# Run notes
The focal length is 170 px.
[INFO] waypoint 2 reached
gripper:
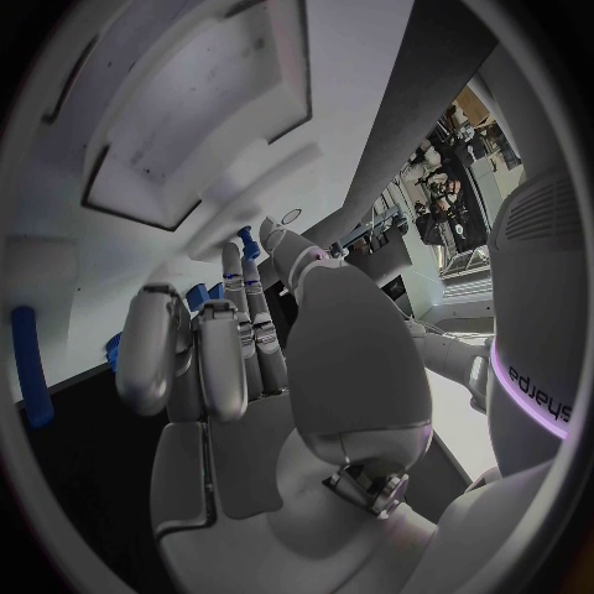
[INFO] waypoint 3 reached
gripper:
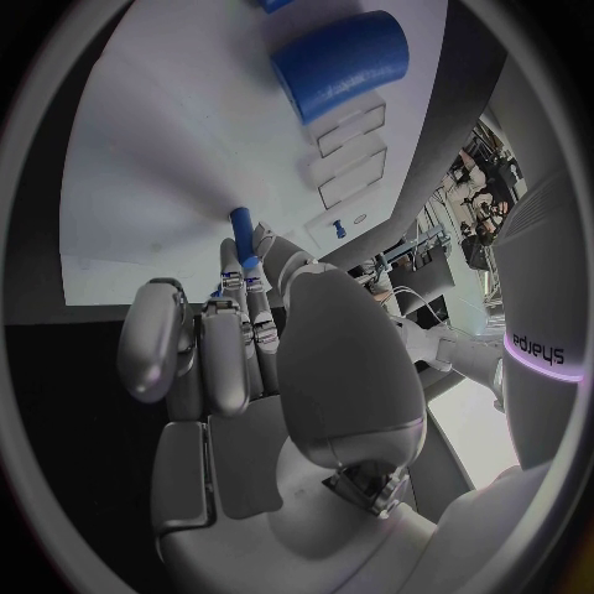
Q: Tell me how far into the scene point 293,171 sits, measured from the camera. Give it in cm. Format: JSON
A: {"value_cm": 12.6}
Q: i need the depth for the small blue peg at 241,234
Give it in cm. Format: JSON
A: {"value_cm": 11.8}
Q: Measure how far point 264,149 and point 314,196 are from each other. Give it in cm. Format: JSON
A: {"value_cm": 8.1}
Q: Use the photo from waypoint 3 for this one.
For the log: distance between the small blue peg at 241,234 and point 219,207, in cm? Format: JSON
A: {"value_cm": 3.1}
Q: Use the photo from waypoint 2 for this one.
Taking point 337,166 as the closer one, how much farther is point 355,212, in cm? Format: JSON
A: {"value_cm": 21.3}
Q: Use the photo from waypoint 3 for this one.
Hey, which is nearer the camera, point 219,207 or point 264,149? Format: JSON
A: {"value": "point 264,149"}
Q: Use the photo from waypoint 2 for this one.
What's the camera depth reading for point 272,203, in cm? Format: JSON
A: {"value_cm": 11.6}
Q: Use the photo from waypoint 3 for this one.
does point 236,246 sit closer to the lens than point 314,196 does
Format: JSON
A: {"value": true}
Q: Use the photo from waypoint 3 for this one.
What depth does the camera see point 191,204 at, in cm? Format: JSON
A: {"value_cm": 10.6}
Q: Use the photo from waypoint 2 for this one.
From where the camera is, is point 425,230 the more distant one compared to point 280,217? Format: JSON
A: {"value": true}
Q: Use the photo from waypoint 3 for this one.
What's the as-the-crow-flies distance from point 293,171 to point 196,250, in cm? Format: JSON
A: {"value_cm": 11.5}
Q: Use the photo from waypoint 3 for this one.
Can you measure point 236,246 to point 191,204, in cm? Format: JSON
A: {"value_cm": 4.6}
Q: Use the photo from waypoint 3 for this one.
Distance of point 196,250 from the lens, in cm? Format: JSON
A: {"value_cm": 15.3}
